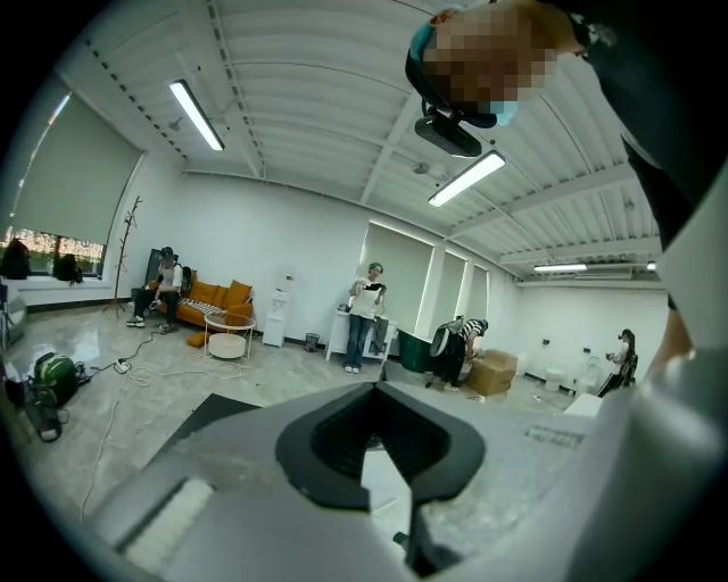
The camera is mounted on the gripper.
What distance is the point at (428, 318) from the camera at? 3287 mm
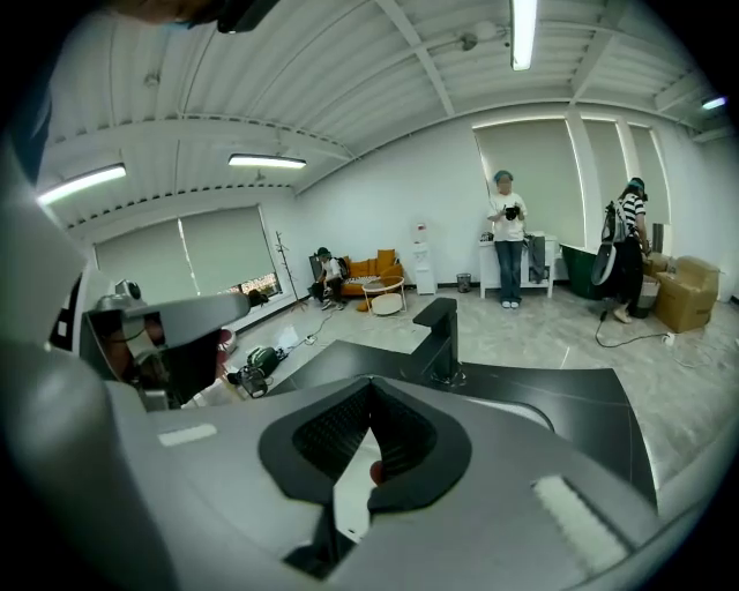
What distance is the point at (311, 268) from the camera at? 4067 mm
